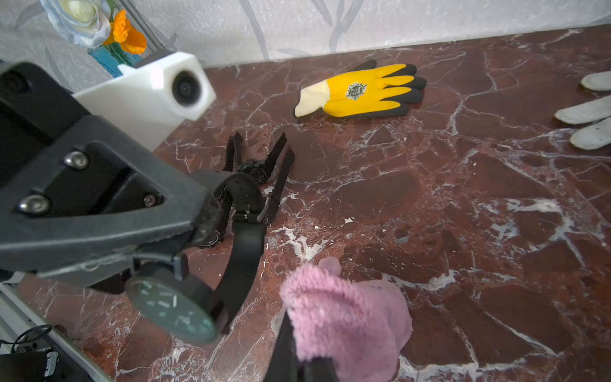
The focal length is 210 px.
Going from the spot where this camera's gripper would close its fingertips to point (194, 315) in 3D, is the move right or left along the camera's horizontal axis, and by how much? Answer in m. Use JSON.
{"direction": "left", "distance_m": 0.039}

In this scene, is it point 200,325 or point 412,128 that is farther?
point 412,128

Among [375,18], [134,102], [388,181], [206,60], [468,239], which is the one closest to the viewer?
[134,102]

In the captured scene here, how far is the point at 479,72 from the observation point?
37.8 cm

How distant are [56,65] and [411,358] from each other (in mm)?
933

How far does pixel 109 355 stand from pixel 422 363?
461mm

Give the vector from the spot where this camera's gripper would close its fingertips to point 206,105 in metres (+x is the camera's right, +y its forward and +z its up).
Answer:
(-0.068, 0.063, 0.110)

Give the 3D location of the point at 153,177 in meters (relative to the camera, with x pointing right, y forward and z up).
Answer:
(-0.060, 0.090, 0.006)

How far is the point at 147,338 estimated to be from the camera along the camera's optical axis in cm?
34.0

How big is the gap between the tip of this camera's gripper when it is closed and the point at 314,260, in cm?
22.7

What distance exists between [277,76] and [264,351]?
1.811 ft

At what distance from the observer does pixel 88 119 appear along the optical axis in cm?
10.2

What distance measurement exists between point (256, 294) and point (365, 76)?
413mm

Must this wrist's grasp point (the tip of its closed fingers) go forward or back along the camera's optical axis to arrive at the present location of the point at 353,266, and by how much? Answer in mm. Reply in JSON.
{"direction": "forward", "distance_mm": 203}

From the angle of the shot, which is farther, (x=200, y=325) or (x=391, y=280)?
(x=391, y=280)

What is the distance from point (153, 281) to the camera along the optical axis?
77 millimetres

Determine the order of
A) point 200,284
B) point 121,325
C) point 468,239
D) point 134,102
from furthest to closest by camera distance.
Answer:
1. point 121,325
2. point 468,239
3. point 134,102
4. point 200,284

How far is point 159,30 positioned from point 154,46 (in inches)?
2.18

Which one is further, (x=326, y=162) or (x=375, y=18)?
(x=375, y=18)

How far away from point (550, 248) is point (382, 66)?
0.393 metres

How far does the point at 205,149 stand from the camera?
51.4 cm

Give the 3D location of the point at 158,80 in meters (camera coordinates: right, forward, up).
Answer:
(-0.087, 0.133, 0.065)

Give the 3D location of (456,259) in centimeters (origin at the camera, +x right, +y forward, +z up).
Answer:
(19.6, 26.6, -7.8)

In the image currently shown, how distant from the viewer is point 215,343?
30.6 cm

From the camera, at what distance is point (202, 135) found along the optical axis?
0.542 m

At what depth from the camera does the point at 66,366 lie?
1.144 feet

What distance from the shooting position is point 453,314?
9.59 inches
